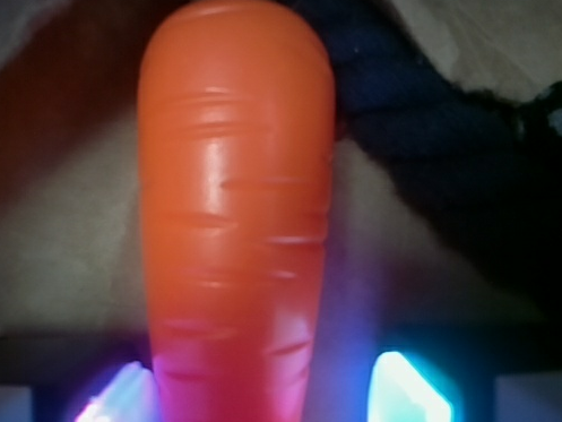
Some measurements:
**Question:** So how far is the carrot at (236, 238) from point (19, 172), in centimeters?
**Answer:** around 4.1 cm

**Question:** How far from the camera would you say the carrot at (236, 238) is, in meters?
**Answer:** around 0.047 m

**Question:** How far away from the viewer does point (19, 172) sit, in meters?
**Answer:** around 0.058 m

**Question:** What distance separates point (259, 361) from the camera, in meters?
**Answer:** around 0.050 m

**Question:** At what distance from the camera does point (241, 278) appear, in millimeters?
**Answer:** around 48 mm

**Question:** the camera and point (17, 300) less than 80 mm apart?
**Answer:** yep

